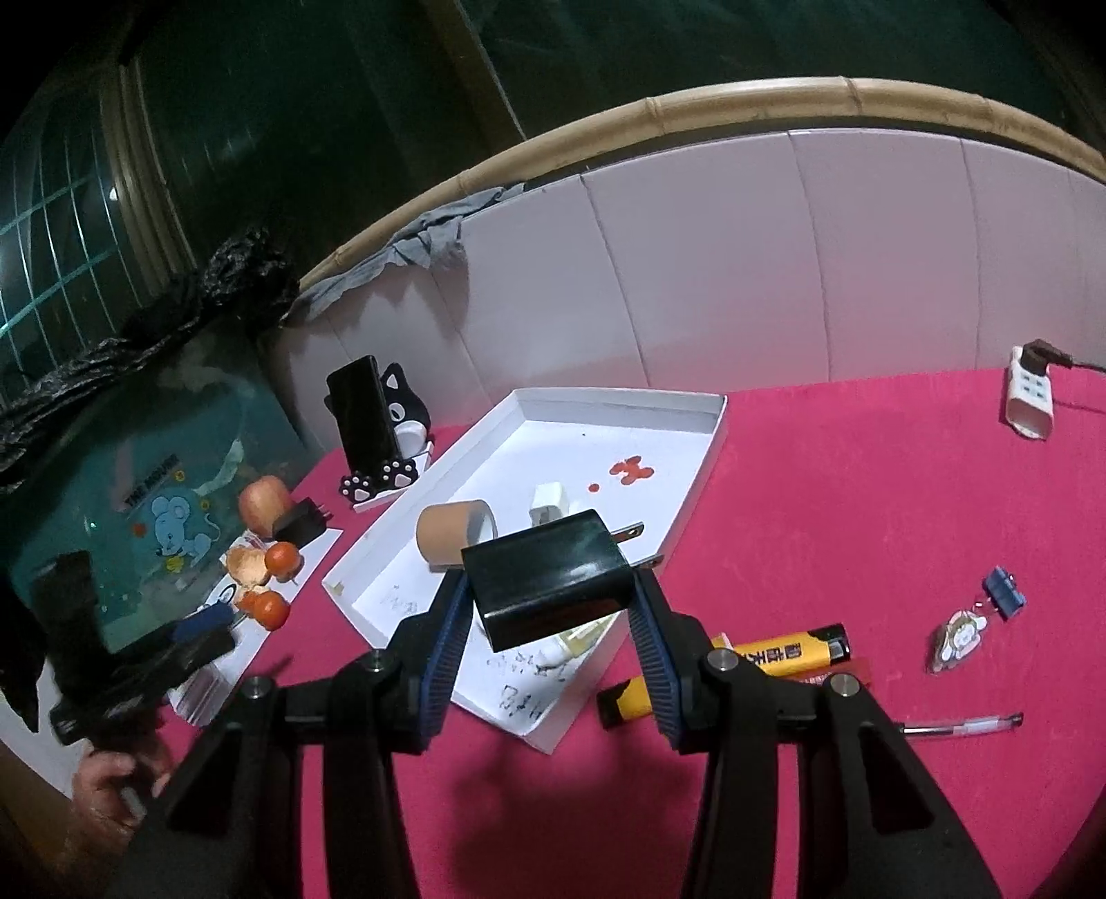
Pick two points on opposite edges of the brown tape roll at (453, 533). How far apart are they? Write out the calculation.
Physical size ≈ 6.6 cm
Edges: (417, 544), (495, 523)
Size in pixels = √((495 − 417)² + (544 − 523)²) = 81 px
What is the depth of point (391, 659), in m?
0.077
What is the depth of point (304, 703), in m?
0.065
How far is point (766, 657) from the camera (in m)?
0.185
